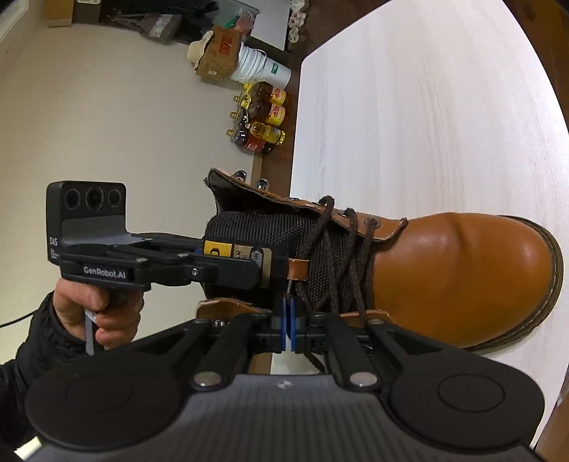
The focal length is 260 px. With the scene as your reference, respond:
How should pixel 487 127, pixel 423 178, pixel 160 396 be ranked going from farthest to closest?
pixel 423 178 > pixel 487 127 > pixel 160 396

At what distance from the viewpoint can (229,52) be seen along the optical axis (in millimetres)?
1674

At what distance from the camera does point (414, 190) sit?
0.845 feet

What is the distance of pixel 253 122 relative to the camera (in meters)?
1.82

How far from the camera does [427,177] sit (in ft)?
0.80

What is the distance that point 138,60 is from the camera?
5.059 feet

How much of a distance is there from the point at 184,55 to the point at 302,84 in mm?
2044

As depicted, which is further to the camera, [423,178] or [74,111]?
[74,111]

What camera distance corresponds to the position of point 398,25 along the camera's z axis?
0.27 m

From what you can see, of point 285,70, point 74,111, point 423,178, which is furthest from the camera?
point 285,70

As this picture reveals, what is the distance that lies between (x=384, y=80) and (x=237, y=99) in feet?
6.59

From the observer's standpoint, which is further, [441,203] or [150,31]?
[150,31]

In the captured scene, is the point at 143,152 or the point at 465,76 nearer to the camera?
the point at 465,76

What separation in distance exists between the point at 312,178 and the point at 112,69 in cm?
212.6

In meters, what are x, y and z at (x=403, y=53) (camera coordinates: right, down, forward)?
(0.158, -0.249, 0.266)

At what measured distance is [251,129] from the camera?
182.9 centimetres

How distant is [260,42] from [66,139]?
1.73m

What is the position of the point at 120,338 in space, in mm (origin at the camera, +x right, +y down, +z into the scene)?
(-140, 85, 181)

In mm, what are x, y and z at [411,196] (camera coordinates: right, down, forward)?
(135, -45, 260)

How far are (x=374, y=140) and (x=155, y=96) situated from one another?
6.542 ft

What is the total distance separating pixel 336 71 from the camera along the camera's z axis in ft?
1.23

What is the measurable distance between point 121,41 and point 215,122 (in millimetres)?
1197

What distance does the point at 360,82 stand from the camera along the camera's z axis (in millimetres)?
331
